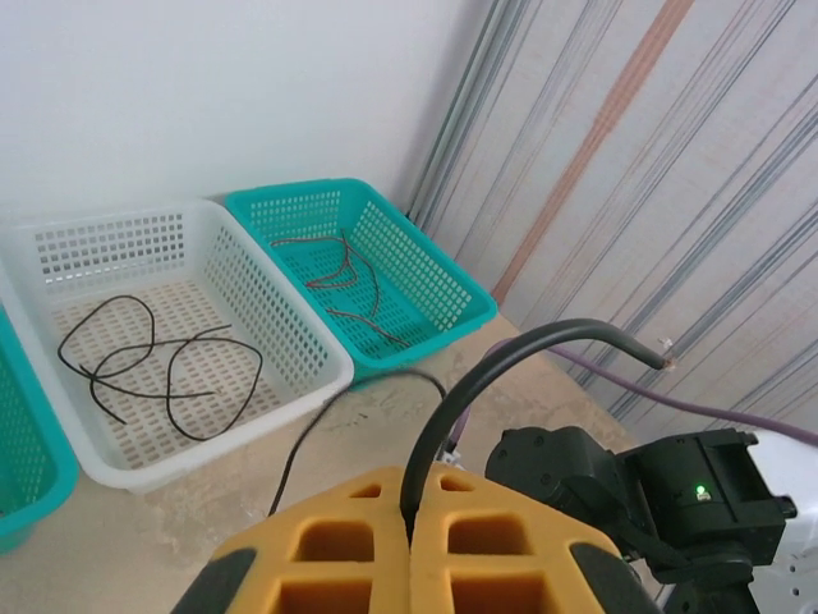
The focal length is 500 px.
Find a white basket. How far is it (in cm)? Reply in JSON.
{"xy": [183, 256], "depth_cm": 67.9}
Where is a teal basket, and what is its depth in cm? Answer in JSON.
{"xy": [430, 301], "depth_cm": 78.5}
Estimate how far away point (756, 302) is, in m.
0.67
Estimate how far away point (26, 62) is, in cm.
50.9
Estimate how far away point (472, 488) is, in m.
0.08
